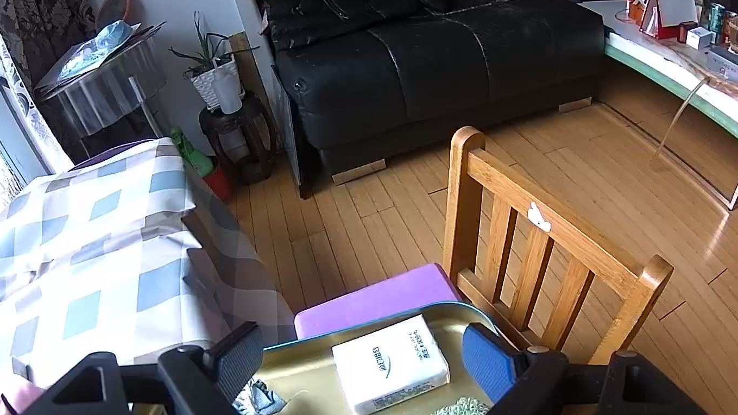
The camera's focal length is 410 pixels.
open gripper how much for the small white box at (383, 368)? About 7.2 cm, judging by the image.
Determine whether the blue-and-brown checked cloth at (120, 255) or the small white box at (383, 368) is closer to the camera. The small white box, I think.
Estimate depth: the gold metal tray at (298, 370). Maybe 30.1 cm.
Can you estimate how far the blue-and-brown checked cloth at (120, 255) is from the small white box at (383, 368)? roughly 38.4 cm
